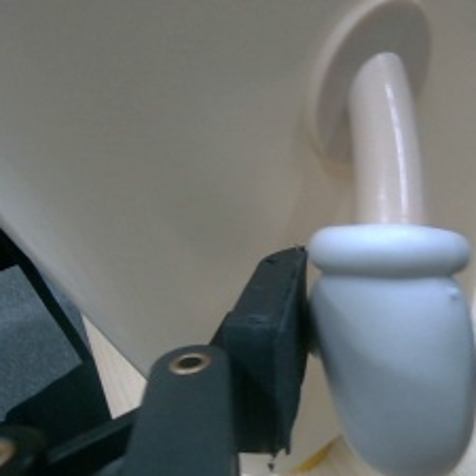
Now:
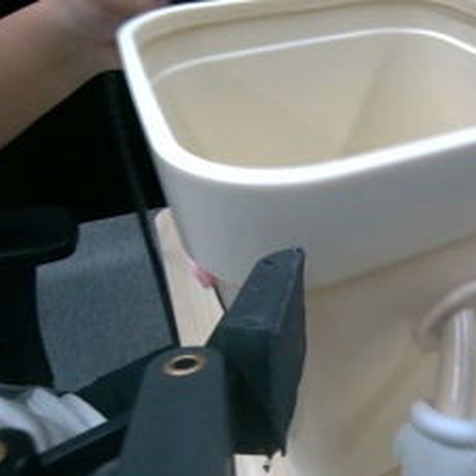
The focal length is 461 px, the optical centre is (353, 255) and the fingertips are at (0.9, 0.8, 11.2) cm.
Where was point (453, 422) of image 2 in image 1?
[400, 231]
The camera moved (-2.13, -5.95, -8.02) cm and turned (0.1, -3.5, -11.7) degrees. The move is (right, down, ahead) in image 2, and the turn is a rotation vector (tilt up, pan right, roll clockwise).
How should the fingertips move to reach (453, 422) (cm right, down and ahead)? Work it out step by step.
Match in image 1: (400, 231)
Lens distortion: small
With the camera's turn undone = (400, 231) rotated by (-0.1, 3.5, 11.7) degrees = (432, 245)
Parallax in y = 245 − 422 = -177 px
Pixels from centre = 245 − 255 = -10 px
Depth = (focal length × move down − pixels from centre × move ahead) ÷ parallax = (461 × (-5.95) − (-10) × (-8.02)) ÷ (-177) = (-2742.95 − 80.2) ÷ (-177) = -2823.15 ÷ (-177) = 16.0 cm
Right of the camera = (x − centre x) × depth ÷ focal length = (453 − 353) × 16.0 ÷ 461 = 3.5 cm
Down from the camera = (y − centre y) × depth ÷ focal length = (422 − 255) × 16.0 ÷ 461 = 5.8 cm
From the fingertips = (right, down, depth) − fingertips = (3.5, 5.8, 16.0) − (0.9, 0.8, 11.2) = (2.6, 5.0, 4.8) cm
Would the fingertips close on that exact spot? no
